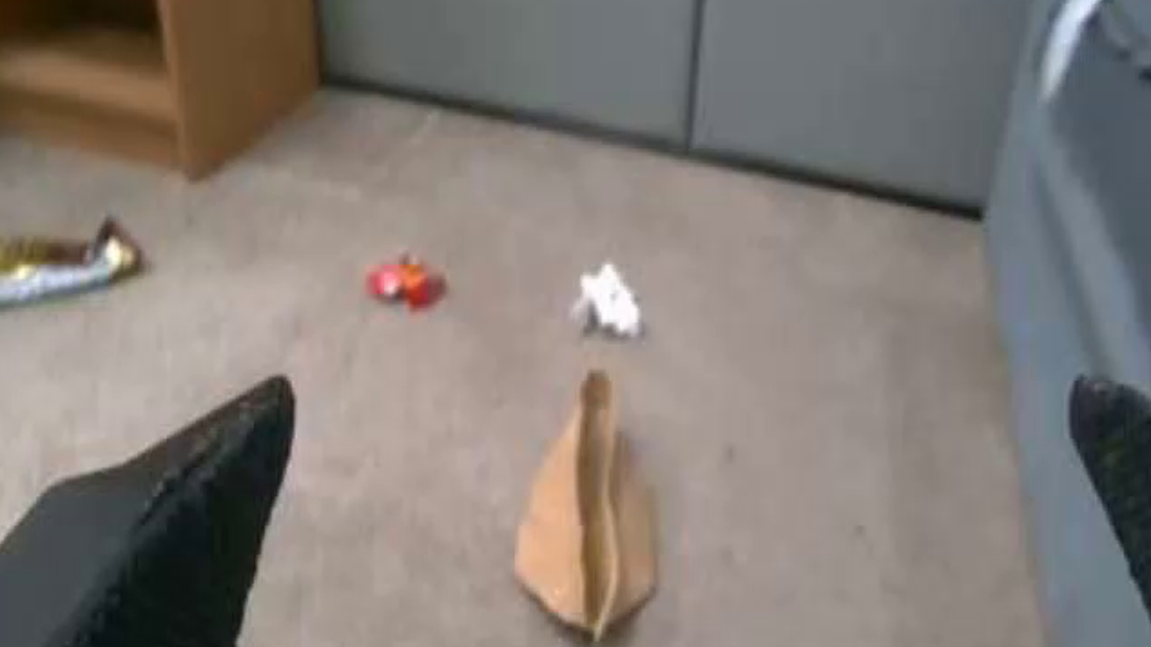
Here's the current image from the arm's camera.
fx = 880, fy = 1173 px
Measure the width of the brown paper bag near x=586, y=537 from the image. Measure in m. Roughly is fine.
0.10 meters
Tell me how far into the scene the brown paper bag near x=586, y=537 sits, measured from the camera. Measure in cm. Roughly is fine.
63 centimeters
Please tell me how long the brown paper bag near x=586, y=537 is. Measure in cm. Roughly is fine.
18 centimeters
